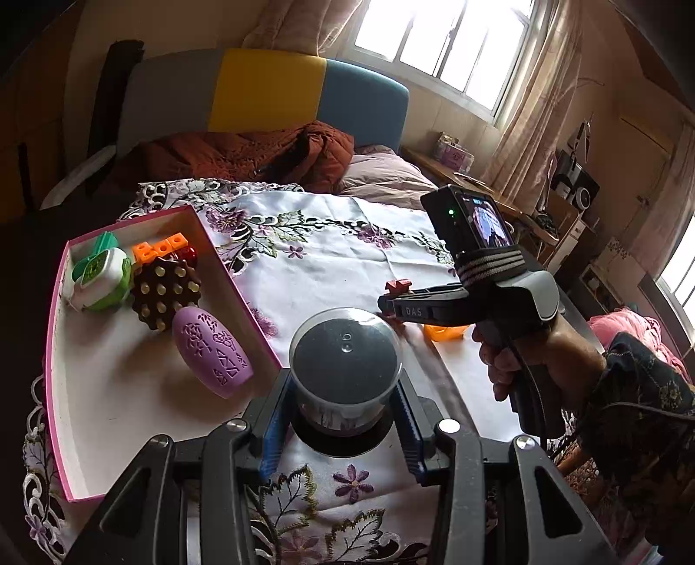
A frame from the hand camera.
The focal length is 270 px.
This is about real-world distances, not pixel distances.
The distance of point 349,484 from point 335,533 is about 39 mm.
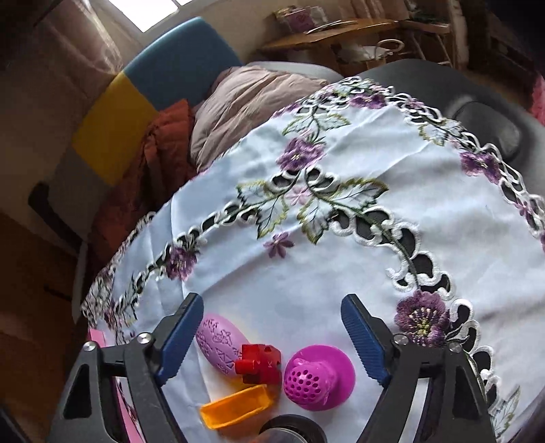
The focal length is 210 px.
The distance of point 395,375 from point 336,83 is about 423 mm.
